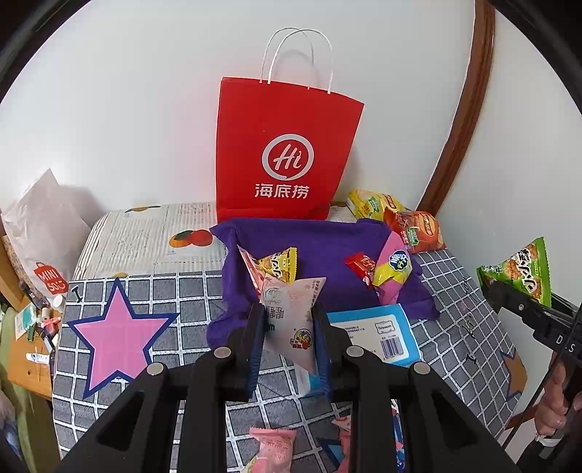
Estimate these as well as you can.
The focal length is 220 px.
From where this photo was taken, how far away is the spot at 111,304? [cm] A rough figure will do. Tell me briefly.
The spot at 111,304 sits 25 cm from the camera.
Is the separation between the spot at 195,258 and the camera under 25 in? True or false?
True.
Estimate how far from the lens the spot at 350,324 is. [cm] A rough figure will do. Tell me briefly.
The camera is separated from the spot at 350,324 by 25 cm.
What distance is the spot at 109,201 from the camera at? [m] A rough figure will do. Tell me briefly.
In camera coordinates, the spot at 109,201 has a depth of 0.38 m.
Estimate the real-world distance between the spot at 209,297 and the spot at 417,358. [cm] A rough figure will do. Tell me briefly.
The real-world distance between the spot at 209,297 and the spot at 417,358 is approximately 30 cm.
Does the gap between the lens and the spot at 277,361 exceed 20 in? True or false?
False.
